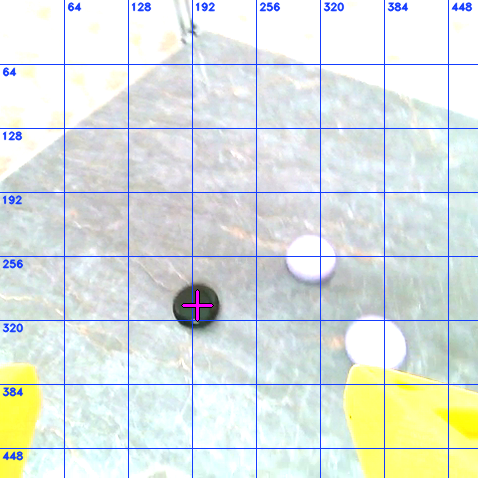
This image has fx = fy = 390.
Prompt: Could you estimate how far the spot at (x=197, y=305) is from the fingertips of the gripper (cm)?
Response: 30.9 cm

